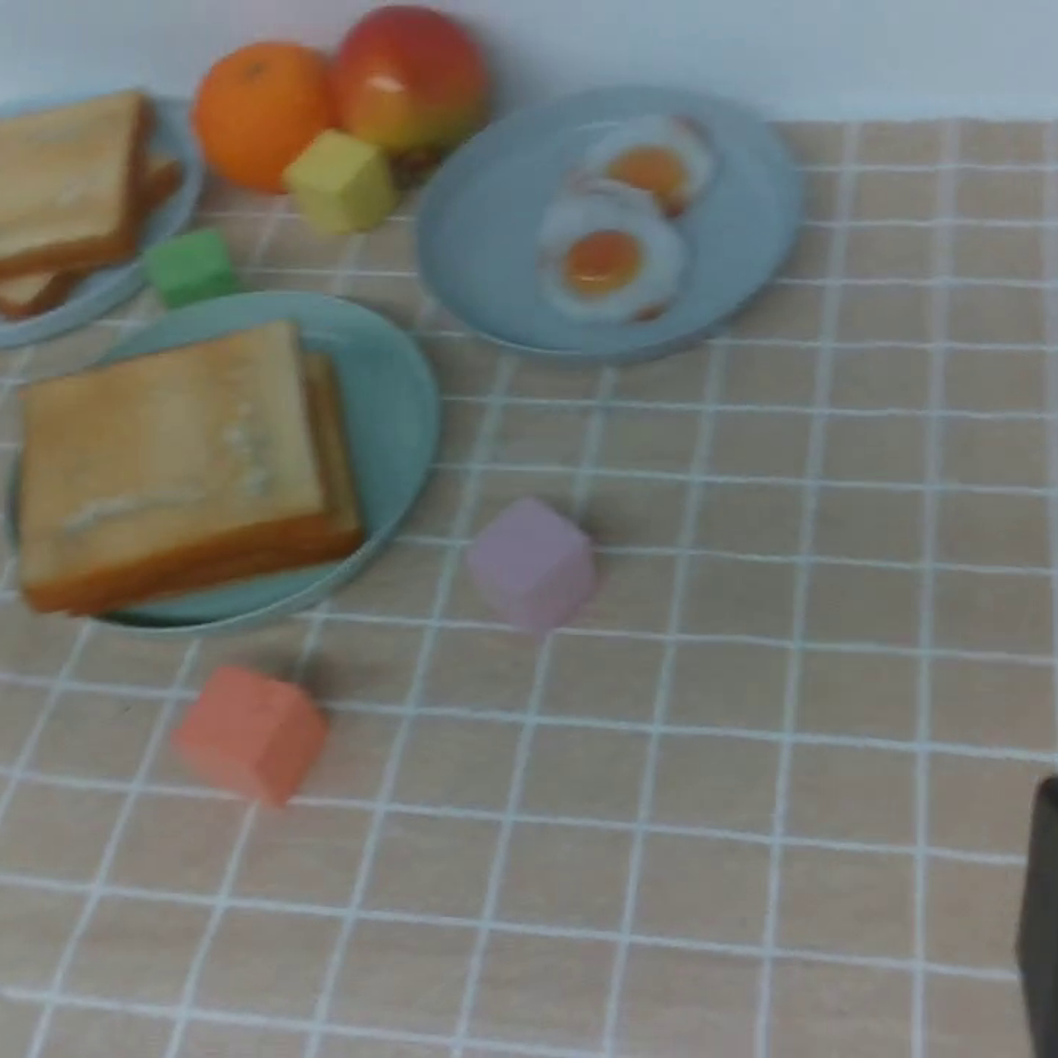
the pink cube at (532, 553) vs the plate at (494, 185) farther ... the plate
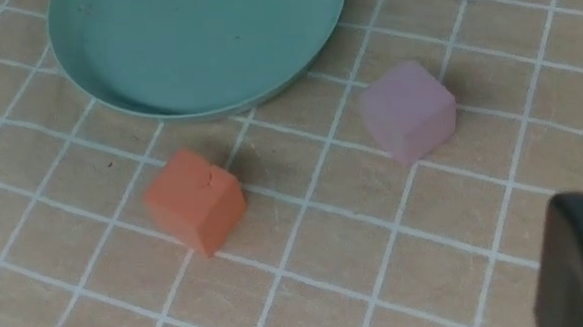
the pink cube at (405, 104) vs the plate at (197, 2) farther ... the plate
